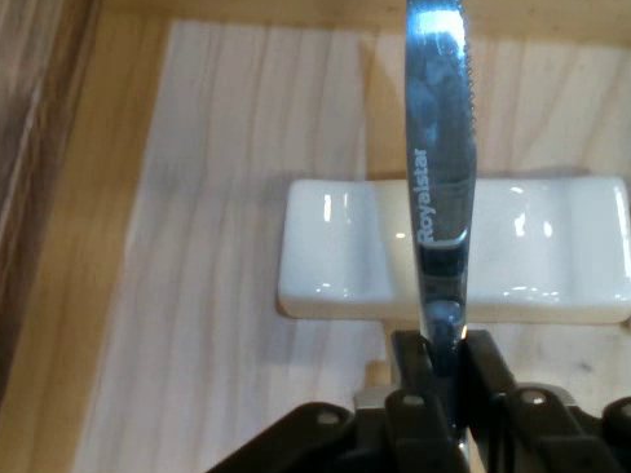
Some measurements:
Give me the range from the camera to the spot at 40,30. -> ~17.6 centimeters
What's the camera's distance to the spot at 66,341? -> ~26.5 centimeters
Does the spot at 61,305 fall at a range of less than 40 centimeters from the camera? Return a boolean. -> True
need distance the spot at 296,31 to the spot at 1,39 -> ~13.7 centimeters
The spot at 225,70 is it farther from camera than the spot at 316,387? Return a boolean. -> True
